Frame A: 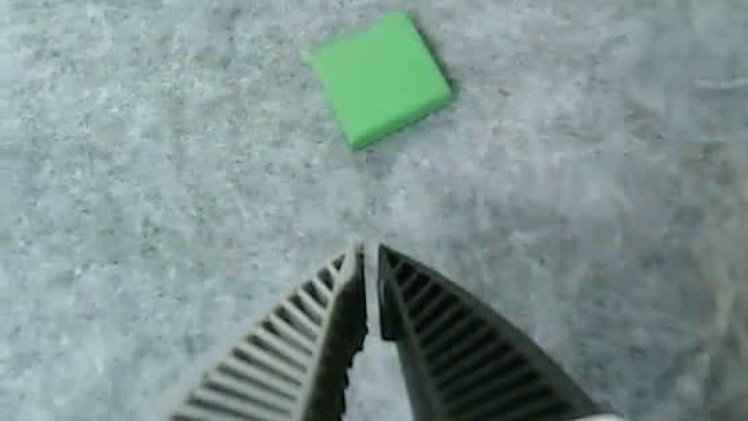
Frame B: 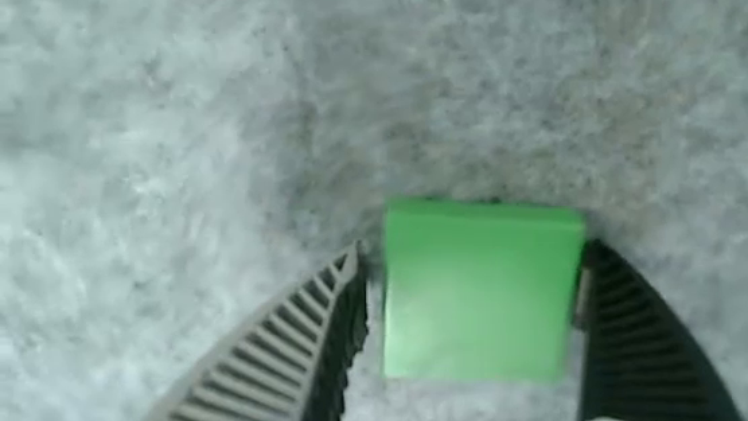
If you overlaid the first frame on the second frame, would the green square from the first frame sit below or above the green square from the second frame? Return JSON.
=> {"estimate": "above"}
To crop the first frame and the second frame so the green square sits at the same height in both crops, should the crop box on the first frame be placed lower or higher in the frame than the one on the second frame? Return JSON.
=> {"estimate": "higher"}
